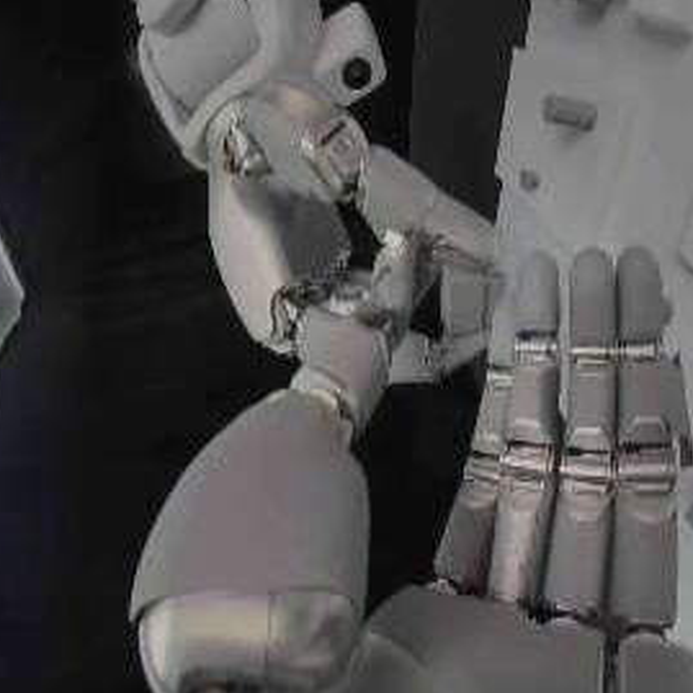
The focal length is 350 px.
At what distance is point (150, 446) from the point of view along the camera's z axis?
2.868 feet

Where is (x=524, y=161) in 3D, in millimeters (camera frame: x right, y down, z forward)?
(150, -136, 266)

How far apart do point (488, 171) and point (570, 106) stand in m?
0.20

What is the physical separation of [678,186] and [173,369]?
46.11 inches

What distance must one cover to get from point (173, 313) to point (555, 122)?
1.29 meters

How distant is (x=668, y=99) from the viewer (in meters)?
0.12

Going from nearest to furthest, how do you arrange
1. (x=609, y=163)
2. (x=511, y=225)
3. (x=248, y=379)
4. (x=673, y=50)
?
(x=673, y=50) → (x=609, y=163) → (x=511, y=225) → (x=248, y=379)

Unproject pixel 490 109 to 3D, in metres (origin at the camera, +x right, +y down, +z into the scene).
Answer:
(0.150, -0.217, 0.336)

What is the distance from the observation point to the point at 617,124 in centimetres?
15.8

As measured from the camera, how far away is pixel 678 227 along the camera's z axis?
13.1cm

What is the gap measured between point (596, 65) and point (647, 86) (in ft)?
0.16

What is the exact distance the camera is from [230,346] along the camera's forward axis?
1071 mm

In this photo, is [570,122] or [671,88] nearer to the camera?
[671,88]

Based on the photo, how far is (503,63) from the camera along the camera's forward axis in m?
0.29

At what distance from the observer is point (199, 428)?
0.89 m

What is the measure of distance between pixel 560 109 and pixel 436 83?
379 millimetres

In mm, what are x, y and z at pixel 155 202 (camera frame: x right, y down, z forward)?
(-839, -503, 1387)

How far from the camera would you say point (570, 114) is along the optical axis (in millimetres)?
173

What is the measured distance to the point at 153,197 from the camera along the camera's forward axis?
4.503 ft

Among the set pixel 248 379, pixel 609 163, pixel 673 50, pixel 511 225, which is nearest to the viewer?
pixel 673 50

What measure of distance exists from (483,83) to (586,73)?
0.18 metres

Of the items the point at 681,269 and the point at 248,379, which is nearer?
the point at 681,269

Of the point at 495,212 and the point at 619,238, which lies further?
the point at 495,212
